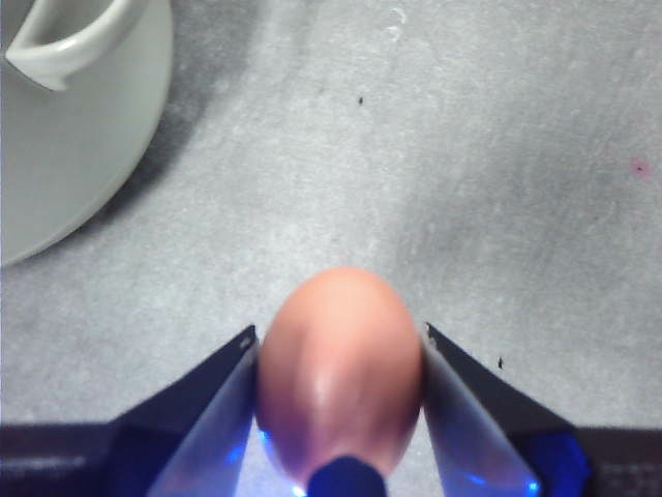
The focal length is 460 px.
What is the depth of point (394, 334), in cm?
10.7
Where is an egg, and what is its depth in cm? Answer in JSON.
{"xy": [341, 357], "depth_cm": 9.7}
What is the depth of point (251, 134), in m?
0.275
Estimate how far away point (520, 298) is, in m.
0.253
